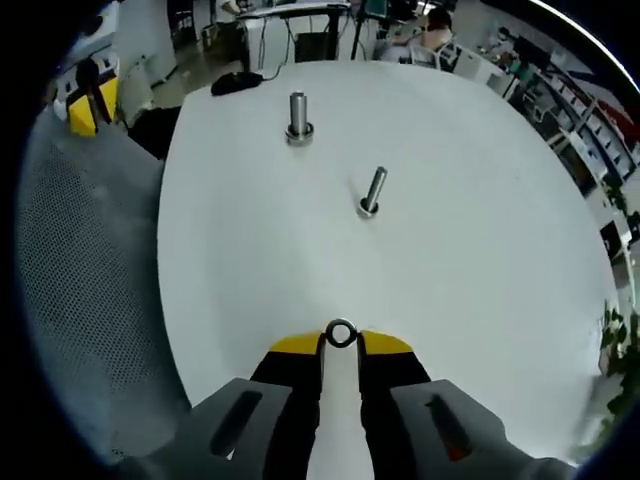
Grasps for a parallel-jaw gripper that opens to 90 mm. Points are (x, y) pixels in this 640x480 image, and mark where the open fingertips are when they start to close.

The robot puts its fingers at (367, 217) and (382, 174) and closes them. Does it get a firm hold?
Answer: Yes

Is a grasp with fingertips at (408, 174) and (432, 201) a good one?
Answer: No

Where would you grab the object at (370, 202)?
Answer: [[361, 179], [385, 208]]

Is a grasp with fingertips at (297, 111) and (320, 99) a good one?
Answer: No

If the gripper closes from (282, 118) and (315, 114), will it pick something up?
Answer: Yes

